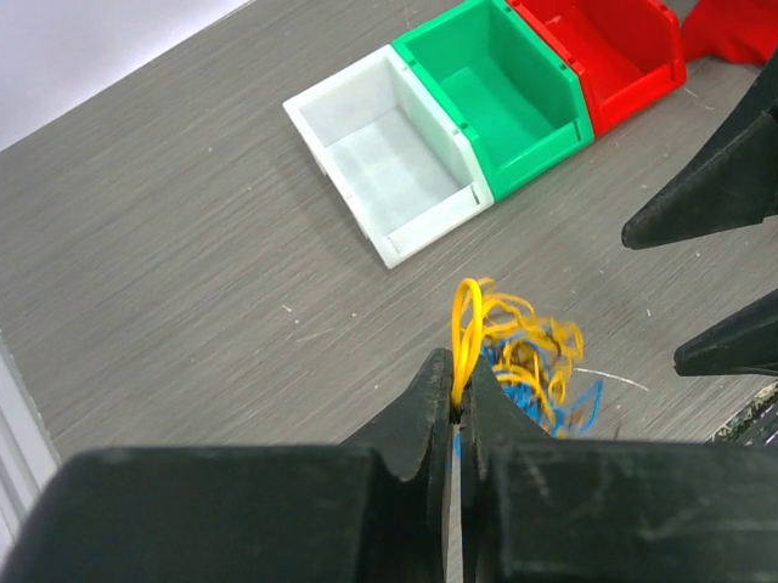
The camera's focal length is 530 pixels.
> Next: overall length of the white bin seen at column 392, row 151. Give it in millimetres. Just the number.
187
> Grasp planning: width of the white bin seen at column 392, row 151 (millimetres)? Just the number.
119
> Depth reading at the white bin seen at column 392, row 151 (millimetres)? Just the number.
557
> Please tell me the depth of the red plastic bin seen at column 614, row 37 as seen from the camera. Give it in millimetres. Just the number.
575
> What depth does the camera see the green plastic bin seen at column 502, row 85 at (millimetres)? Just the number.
577
